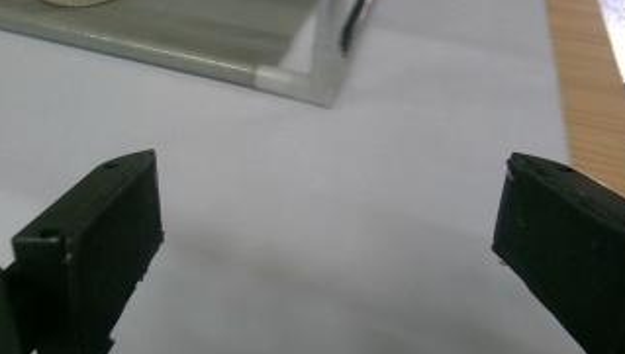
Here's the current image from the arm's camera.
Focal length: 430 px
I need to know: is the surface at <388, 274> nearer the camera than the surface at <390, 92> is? yep
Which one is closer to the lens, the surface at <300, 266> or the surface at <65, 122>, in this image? the surface at <300, 266>
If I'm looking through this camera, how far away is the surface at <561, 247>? 82 millimetres
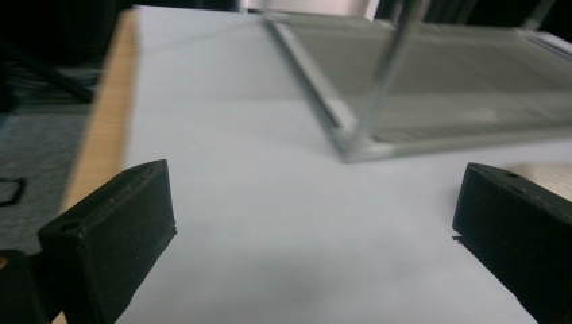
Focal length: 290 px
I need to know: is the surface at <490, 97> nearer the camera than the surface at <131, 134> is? nope
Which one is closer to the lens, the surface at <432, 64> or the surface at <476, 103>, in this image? the surface at <476, 103>
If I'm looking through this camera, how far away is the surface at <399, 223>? 167 millimetres
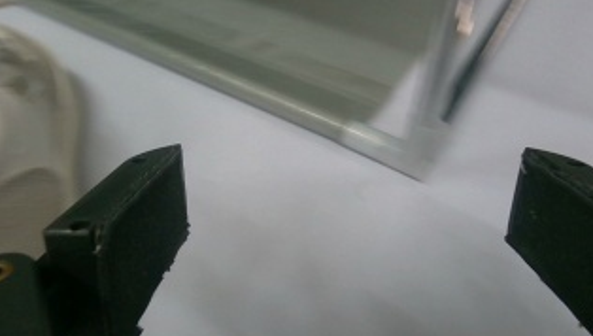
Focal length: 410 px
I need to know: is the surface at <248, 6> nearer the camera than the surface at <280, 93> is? nope
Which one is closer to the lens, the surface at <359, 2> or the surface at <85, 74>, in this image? the surface at <85, 74>
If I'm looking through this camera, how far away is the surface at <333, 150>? 172 millimetres
